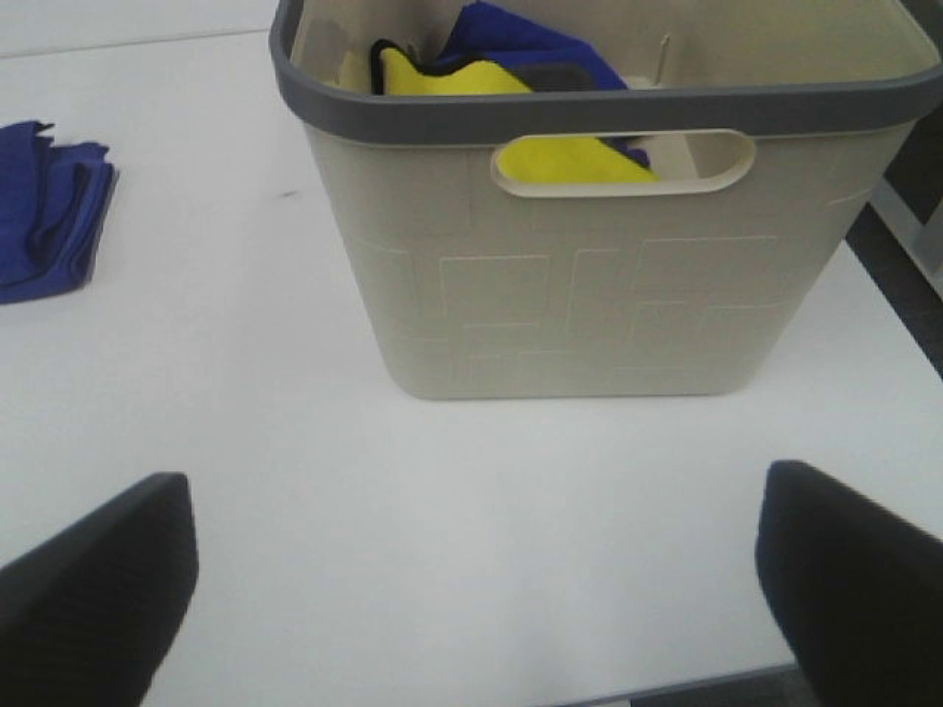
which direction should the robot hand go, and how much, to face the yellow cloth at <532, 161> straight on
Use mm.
right by 45 mm / up by 5 mm

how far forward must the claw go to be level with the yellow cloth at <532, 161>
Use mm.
approx. 365 mm

